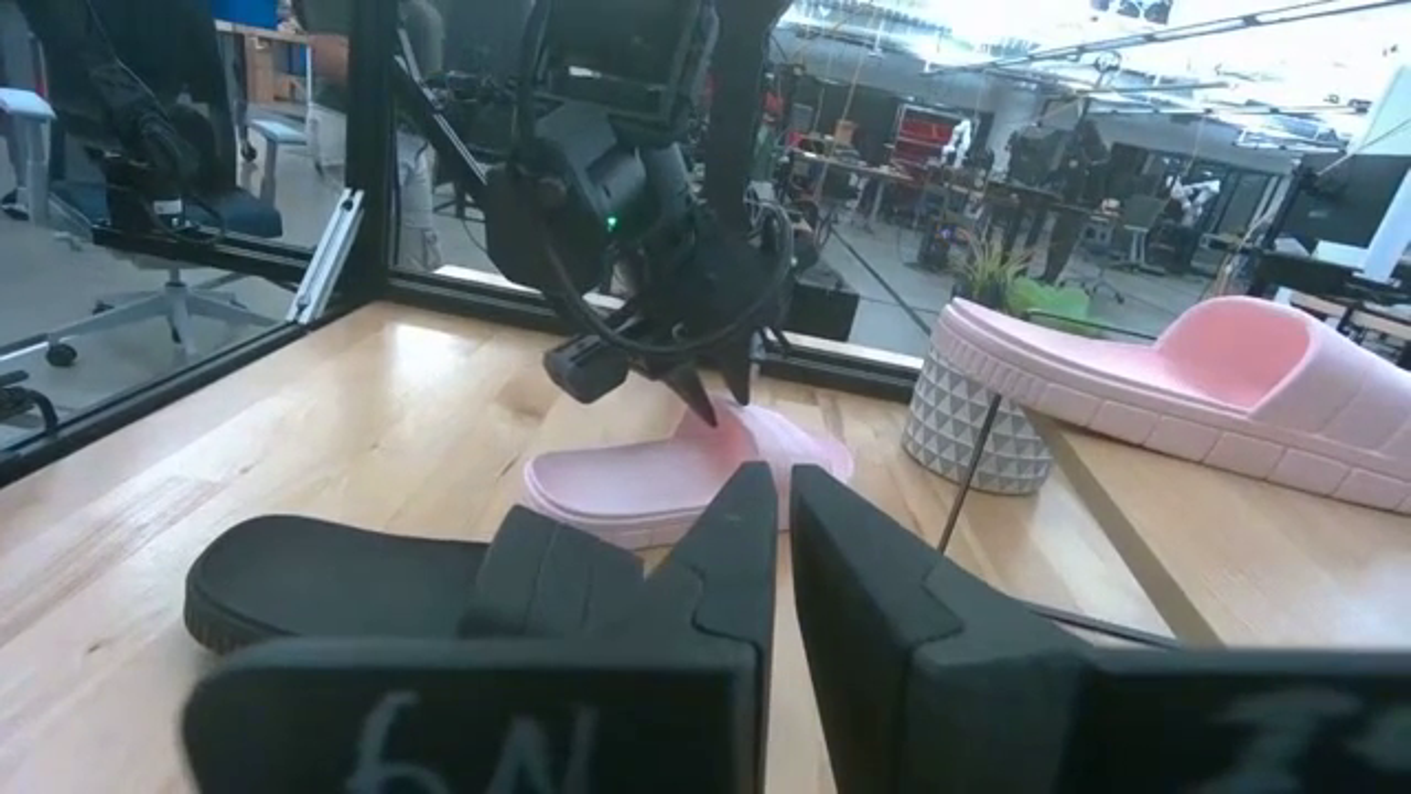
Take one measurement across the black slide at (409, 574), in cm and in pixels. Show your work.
Actual span ≈ 18.2 cm
Edges: (188, 587), (637, 561)
Apparent span = √((637 - 188)² + (587 - 561)²) = 450 px
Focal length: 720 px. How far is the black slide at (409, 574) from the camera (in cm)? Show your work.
Depth = focal length × actual span / apparent span = 720 × 18.2 / 450 = 29.1 cm
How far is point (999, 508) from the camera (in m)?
0.57
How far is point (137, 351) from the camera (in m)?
1.99
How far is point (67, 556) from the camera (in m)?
0.33
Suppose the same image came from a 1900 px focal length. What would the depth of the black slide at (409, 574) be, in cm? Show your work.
Depth = focal length × actual span / apparent span = 1900 × 18.2 / 450 = 76.8 cm
